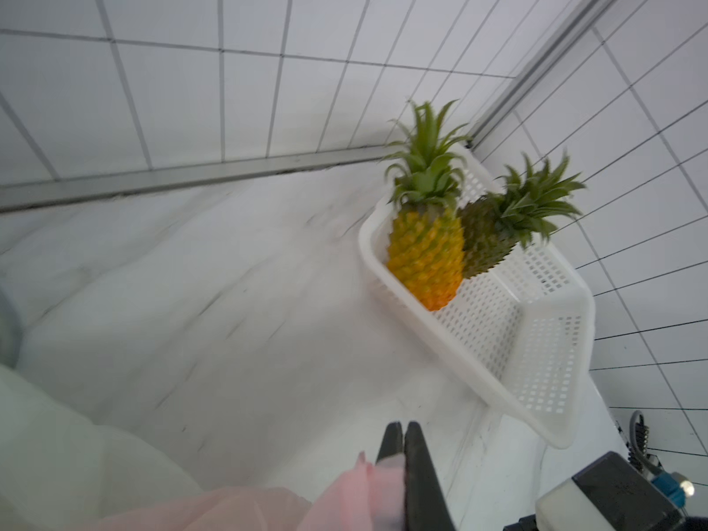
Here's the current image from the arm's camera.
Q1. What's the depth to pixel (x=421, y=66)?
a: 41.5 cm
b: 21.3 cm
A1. a: 41.5 cm

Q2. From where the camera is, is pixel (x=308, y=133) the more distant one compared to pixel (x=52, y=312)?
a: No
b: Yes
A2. b: Yes

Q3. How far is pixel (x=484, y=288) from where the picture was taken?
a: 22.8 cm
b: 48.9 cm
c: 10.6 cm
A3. b: 48.9 cm

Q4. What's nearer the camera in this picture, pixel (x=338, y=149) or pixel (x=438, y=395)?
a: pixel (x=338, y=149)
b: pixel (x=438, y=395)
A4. b: pixel (x=438, y=395)

